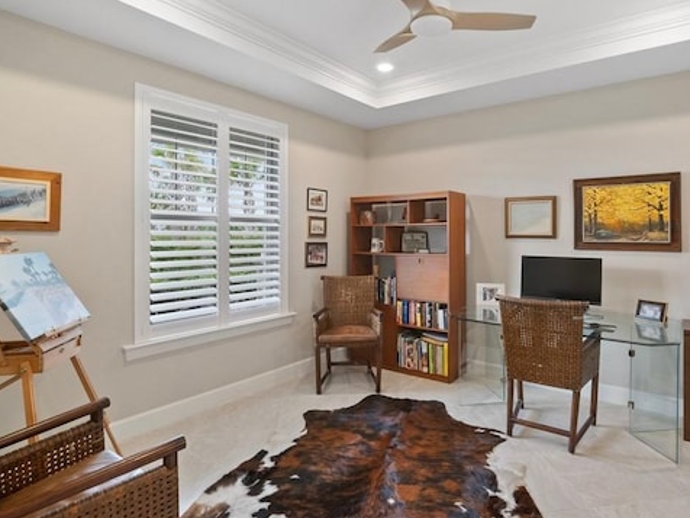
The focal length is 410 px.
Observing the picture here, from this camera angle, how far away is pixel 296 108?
4.10m

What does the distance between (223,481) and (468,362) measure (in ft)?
8.67

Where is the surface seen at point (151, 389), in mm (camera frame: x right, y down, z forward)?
(-1392, 941, 3170)

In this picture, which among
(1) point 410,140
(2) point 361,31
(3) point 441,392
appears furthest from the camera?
(1) point 410,140

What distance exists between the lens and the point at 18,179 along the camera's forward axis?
2.54 meters

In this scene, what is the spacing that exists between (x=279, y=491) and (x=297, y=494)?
0.11 meters

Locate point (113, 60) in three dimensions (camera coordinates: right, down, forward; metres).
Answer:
(-1.58, -1.37, 2.90)

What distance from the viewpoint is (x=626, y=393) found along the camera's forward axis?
329 cm

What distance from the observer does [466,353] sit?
4.19m

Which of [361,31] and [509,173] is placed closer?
[361,31]

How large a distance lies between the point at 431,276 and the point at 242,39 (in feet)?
8.54

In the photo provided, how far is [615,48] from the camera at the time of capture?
9.03 feet

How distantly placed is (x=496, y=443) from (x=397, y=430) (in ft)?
2.23

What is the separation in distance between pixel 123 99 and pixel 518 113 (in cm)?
335

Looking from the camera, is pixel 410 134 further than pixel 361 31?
Yes

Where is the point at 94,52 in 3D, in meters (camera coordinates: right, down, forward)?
(-1.65, -1.38, 2.81)

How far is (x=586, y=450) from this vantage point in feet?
8.60

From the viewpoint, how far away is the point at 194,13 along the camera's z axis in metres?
2.66

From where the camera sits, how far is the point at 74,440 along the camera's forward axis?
5.92ft

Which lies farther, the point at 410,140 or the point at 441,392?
the point at 410,140

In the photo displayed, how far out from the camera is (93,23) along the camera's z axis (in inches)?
103

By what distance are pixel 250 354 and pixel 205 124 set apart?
2.01m

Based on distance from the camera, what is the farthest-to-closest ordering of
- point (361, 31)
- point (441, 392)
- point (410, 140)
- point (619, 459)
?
point (410, 140) → point (441, 392) → point (361, 31) → point (619, 459)
